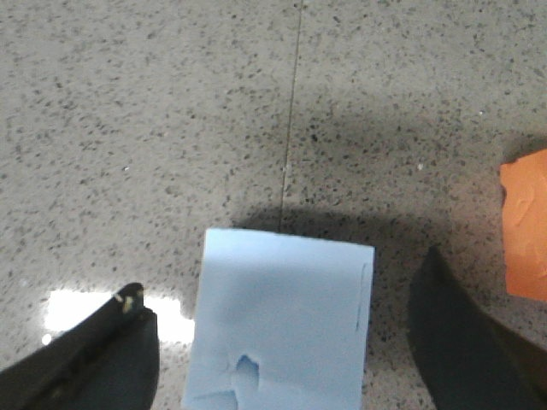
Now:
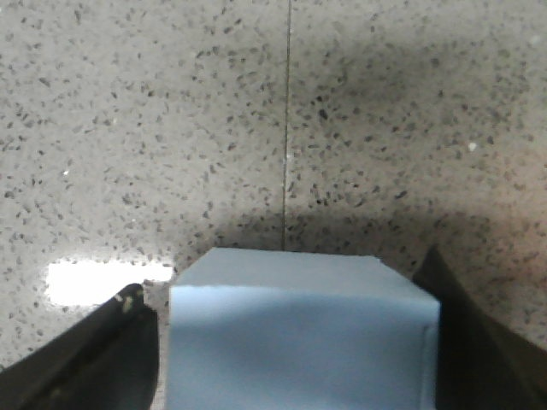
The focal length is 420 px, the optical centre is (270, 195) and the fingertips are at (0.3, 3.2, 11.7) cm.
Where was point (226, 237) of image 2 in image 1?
[237, 221]
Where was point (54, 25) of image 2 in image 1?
[130, 65]
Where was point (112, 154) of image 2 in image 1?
[161, 157]
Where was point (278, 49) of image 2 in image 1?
[285, 90]
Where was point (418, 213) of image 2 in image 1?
[379, 213]
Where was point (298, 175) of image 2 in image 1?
[294, 180]
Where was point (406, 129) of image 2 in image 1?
[373, 151]
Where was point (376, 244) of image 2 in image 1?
[347, 234]
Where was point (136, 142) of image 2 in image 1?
[179, 149]
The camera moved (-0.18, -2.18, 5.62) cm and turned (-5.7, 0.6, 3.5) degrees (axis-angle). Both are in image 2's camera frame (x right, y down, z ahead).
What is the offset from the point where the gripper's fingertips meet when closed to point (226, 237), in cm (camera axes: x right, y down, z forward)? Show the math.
Same point in image 1: (237, 221)
Lens distortion: small
Corrected for the turn = (237, 221) rotated by (5.7, -0.6, -3.5) degrees = (233, 181)
Disparity in y = 181 − 237 = -56 px
Pixels from centre = 181 − 195 = -14 px
Depth = (focal length × move down − pixels from centre × move ahead) ÷ disparity = (420 × (-2.18) − (-14) × 5.62) ÷ (-56) = (-915.6 − (-78.68)) ÷ (-56) = -836.92 ÷ (-56) = 14.9 cm
Right of the camera = (x − centre x) × depth ÷ focal length = (226 − 270) × 14.9 ÷ 420 = -1.6 cm
Down from the camera = (y − centre y) × depth ÷ focal length = (237 − 195) × 14.9 ÷ 420 = 1.5 cm
From the fingertips = (right, down, depth) − fingertips = (-1.6, 1.5, 14.9) − (0.3, 3.2, 11.7) = (-1.9, -1.7, 3.2) cm
Between the fingers? no
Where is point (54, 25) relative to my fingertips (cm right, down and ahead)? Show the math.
Same point in image 1: (130, 65)
Lens distortion: small
Corrected for the turn = (130, 65) rotated by (5.7, -0.6, -3.5) degrees = (111, 26)
Disparity in x = 111 − 54 = 57 px
Pixels from centre = 111 − 270 = -159 px
Depth = (focal length × move right − pixels from centre × move ahead) ÷ disparity = (420 × (-0.18) − (-159) × 5.62) ÷ 57 = (-75.6 − (-893.58)) ÷ 57 = 817.98 ÷ 57 = 14.4 cm
Right of the camera = (x − centre x) × depth ÷ focal length = (54 − 270) × 14.4 ÷ 420 = -7.4 cm
Down from the camera = (y − centre y) × depth ÷ focal length = (25 − 195) × 14.4 ÷ 420 = -5.8 cm
From the fingertips = (right, down, depth) − fingertips = (-7.4, -5.8, 14.4) − (0.3, 3.2, 11.7) = (-7.7, -9.0, 2.7) cm
Between the fingers? no
